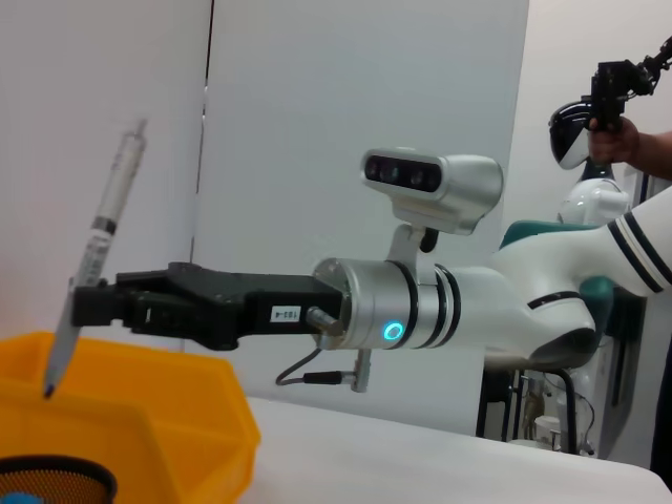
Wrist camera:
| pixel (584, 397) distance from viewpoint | 70.3 in |
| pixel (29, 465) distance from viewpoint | 13.6 in |
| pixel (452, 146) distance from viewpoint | 31.3 in |
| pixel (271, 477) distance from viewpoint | 23.8 in |
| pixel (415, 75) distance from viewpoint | 31.4 in |
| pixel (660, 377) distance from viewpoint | 72.3 in |
